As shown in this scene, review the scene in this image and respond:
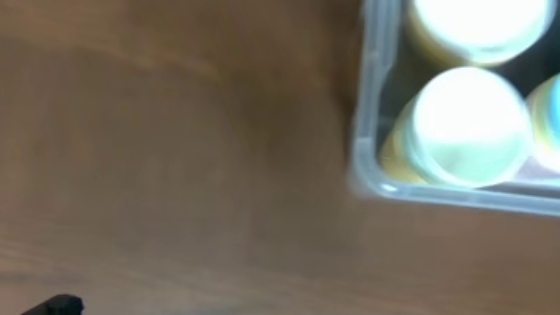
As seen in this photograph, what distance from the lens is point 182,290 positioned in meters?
0.421

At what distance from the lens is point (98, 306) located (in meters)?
0.414

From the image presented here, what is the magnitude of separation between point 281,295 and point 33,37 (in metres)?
0.309

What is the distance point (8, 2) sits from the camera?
46.5 centimetres

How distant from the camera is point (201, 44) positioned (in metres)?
0.469

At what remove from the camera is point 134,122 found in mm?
449

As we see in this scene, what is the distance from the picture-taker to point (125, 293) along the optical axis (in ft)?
1.370

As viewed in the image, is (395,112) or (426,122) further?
(395,112)

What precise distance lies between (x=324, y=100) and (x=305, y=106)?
1.9 cm

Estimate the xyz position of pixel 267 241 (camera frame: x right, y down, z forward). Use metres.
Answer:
(-0.010, 0.070, 0.433)

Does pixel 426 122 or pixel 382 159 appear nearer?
pixel 426 122

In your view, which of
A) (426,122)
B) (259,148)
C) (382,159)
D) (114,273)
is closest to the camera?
(426,122)

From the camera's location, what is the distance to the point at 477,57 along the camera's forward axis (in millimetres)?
413

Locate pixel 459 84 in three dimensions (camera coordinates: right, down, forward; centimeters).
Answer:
(12.1, -4.9, 33.4)

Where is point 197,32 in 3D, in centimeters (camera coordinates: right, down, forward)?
(-7.4, -11.5, 47.2)

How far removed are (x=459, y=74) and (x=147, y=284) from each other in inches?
11.31

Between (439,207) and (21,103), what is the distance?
1.214ft

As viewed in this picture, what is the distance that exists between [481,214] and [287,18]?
0.255m

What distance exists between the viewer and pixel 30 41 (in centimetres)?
45.9

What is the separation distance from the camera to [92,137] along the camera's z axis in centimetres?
44.4

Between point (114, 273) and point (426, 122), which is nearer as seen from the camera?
point (426, 122)

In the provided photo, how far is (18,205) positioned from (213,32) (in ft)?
0.716

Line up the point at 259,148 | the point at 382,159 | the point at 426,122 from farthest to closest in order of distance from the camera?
the point at 259,148
the point at 382,159
the point at 426,122
